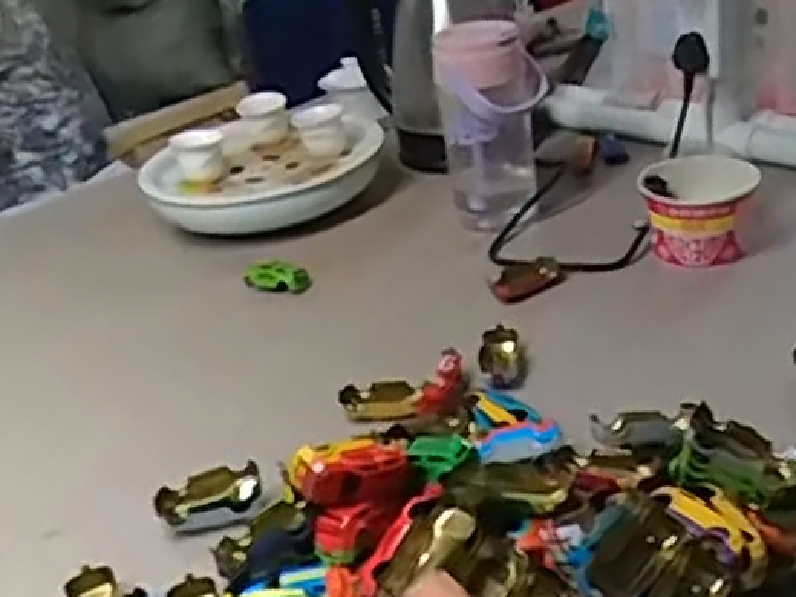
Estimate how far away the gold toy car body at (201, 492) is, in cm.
64.3
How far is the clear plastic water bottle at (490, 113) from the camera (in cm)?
93.9
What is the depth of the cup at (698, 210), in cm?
85.5
